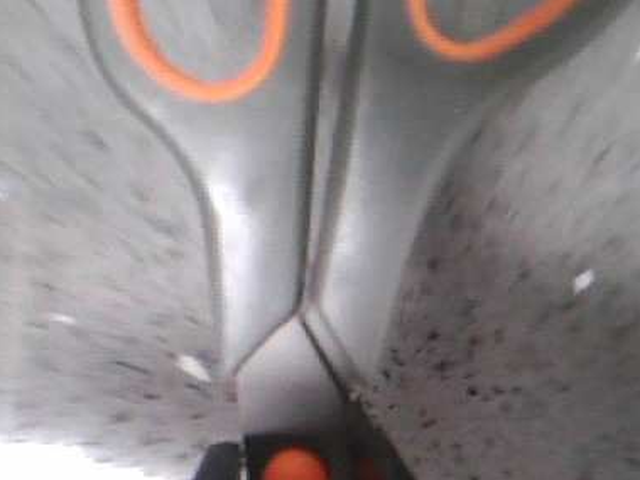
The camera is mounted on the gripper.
depth of point column 520, row 457 (cm): 18
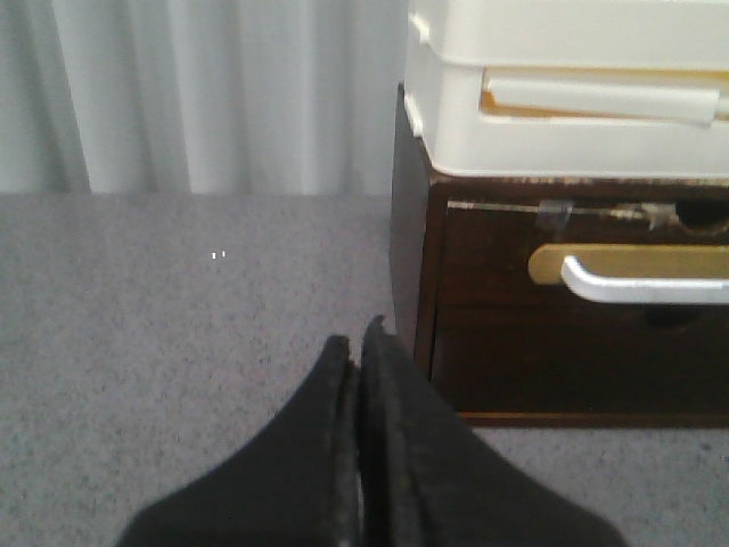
depth of point column 235, row 328 (cm): 54
